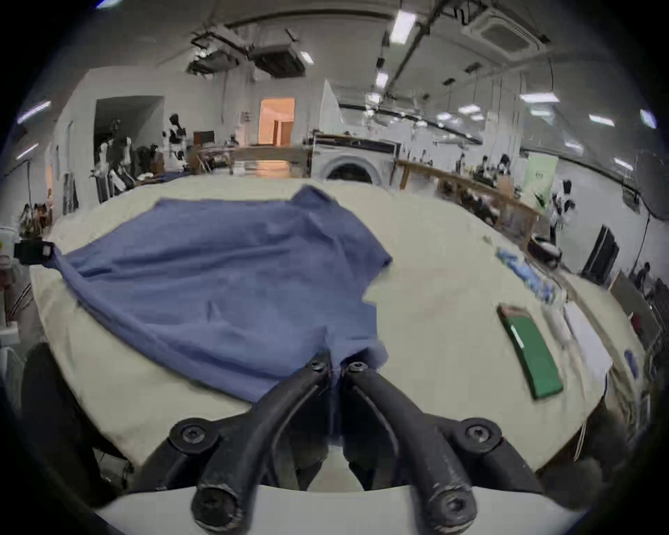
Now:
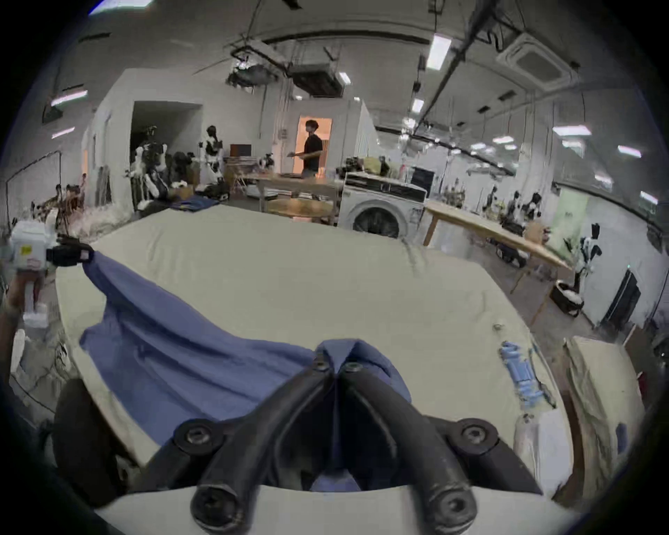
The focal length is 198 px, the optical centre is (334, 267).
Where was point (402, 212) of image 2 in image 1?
[374, 165]
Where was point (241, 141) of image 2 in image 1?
[204, 128]
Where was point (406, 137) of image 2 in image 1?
[370, 112]
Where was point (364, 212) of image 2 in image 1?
[336, 171]
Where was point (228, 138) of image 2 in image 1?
[191, 126]
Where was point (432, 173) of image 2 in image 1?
[398, 145]
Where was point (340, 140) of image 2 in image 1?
[304, 119]
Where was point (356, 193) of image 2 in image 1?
[326, 151]
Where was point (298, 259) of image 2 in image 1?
[277, 193]
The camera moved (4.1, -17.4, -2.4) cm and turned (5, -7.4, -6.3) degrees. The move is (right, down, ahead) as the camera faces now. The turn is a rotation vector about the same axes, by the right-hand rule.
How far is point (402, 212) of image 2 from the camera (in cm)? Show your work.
Same point in image 1: (374, 165)
Lens distortion: too large to triangulate
Depth by eye ≈ 129.5 cm
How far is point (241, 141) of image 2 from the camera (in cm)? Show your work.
Same point in image 1: (204, 128)
Lens distortion: too large to triangulate
Depth by eye ≈ 455.1 cm
